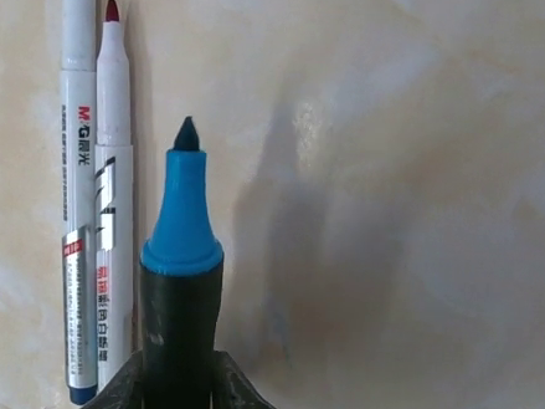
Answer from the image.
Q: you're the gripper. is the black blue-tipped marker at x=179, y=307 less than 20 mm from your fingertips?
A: no
